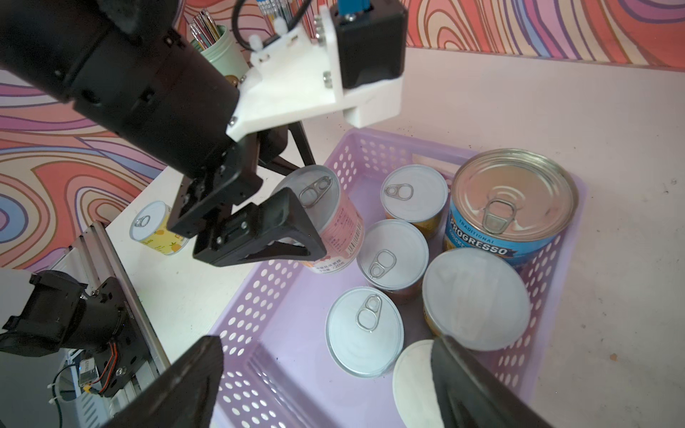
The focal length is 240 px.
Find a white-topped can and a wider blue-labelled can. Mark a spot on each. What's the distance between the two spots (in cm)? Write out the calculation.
White-topped can: pixel (393, 253), depth ≈ 26.0 cm
Wider blue-labelled can: pixel (514, 193), depth ≈ 20.1 cm
Difference across the image ≈ 10.4 cm
Depth difference = 26.0 - 20.1 = 5.9 cm
Straight-line distance = sqrt(difference across the image^2 + depth difference^2) = sqrt(10.4^2 + 5.9^2) = 12.0 cm
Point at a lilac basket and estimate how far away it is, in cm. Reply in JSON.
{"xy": [286, 385], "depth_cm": 28.4}
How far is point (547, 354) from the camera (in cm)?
23.0
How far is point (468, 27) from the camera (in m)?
0.47
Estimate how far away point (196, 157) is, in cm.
13.7
